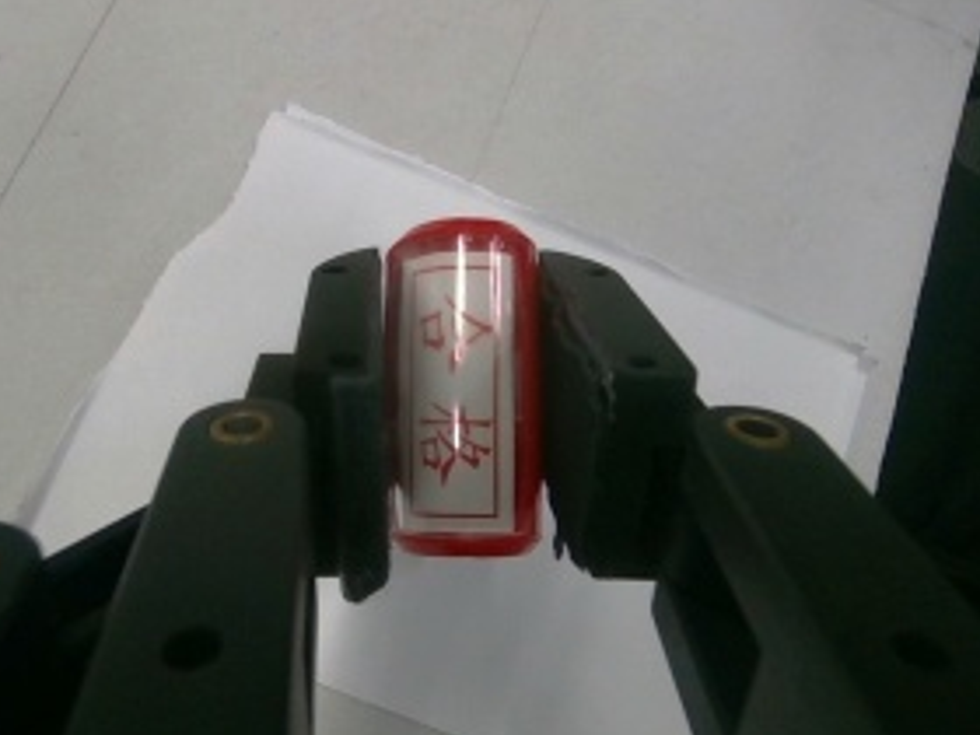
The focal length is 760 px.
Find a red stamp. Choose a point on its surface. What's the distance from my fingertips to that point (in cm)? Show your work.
Where the fingertips would meet: at (439, 355), depth ≈ 10.8 cm
Red stamp: at (463, 390), depth ≈ 9.7 cm
Forward = object depth − fingertip depth = 9.7 − 10.8 = -1.1 cm
Right of the fingertips ≈ 0.3 cm
Down from the fingertips ≈ 0.5 cm
Distance = √(forward² + right² + down²) = √((-1.1)² + 0.3² + 0.5²) = 1.2 cm
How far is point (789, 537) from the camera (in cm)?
6.5
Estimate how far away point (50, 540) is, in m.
0.147
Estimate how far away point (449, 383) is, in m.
0.098
